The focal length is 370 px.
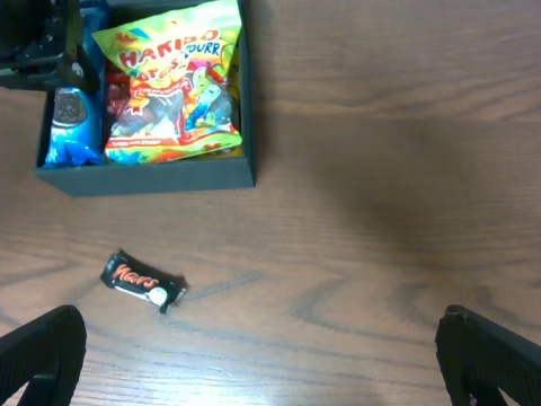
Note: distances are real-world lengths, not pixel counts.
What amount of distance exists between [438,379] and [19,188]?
1.558ft

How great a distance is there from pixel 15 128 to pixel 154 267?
0.825 feet

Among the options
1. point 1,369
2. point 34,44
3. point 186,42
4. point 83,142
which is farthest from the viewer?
point 186,42

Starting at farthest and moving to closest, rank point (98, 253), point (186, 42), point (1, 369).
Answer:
1. point (98, 253)
2. point (186, 42)
3. point (1, 369)

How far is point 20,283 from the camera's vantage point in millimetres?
371

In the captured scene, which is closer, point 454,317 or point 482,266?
point 454,317

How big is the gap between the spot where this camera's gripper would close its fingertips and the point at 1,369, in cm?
5.5

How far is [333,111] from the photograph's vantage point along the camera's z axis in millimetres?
415

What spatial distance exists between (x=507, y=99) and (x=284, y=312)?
0.338 m

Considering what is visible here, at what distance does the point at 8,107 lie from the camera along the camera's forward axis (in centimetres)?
43.5

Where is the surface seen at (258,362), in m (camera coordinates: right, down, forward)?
(-0.011, 0.149, 0.342)

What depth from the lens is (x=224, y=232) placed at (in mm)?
379

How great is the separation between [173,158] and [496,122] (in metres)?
0.346

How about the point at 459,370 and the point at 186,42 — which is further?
the point at 186,42

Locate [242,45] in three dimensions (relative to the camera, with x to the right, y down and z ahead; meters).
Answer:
(-0.027, -0.155, 0.359)

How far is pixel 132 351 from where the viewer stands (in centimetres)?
34.8

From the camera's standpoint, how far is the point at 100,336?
0.353 meters

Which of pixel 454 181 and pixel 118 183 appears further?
pixel 454 181

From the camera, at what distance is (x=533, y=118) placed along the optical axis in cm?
40.3

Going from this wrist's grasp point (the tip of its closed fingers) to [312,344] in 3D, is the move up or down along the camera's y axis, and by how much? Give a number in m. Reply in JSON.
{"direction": "down", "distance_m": 0.098}

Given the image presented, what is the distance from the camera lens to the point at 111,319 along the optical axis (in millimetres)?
358

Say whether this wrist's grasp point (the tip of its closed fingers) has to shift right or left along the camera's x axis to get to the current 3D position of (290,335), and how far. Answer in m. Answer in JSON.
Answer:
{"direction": "right", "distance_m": 0.022}

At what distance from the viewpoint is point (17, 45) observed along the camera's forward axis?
255mm

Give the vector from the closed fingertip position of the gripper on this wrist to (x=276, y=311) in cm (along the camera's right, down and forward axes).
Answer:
(0.9, 7.1, 25.9)

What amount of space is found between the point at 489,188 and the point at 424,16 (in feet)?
0.744

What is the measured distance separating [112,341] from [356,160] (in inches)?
12.20

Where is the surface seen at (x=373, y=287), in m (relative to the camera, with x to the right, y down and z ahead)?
(0.100, 0.081, 0.358)
